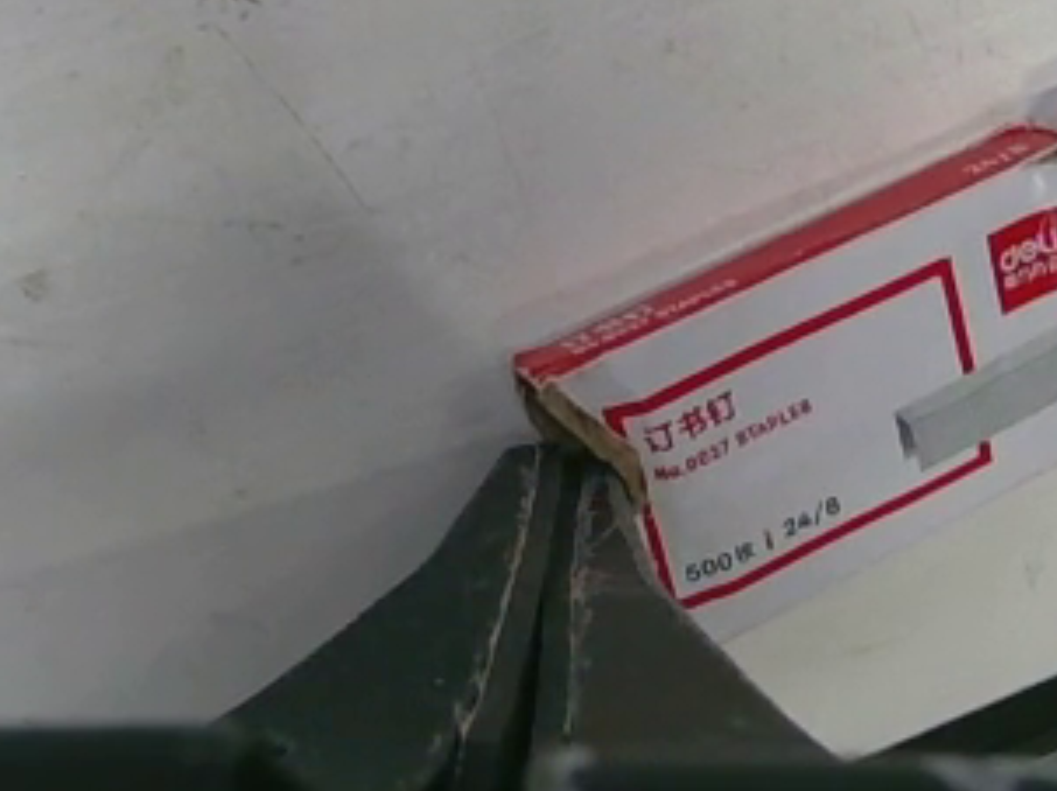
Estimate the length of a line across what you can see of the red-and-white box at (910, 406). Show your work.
Physical span ~ 3.9 cm
Edge pixels: (822, 216), (961, 514)
Apparent span = sqrt((961 - 822)**2 + (514 - 216)**2) = 329 px
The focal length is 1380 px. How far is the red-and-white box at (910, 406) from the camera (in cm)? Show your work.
Depth = focal length * physical span / apparent span = 1380 * 3.9 / 329 = 16.4 cm
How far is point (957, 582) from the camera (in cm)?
18.0
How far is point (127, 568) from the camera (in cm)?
13.7
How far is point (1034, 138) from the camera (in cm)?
15.8
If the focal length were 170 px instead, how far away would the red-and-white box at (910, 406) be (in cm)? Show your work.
Depth = focal length * physical span / apparent span = 170 * 3.9 / 329 = 2.0 cm
